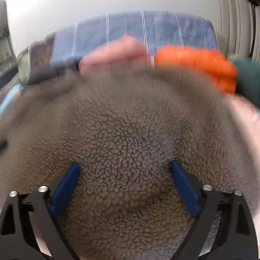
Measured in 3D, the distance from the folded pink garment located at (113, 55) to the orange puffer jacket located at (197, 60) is 9.1 inches.
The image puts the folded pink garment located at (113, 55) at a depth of 12.1 inches.
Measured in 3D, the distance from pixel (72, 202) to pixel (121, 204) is 1.6 inches.
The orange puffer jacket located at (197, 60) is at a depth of 9.2 inches.
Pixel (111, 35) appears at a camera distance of 31.1 inches.
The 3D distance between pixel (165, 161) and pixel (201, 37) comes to 46.6 inches.
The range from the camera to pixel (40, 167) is 3.8 inches.
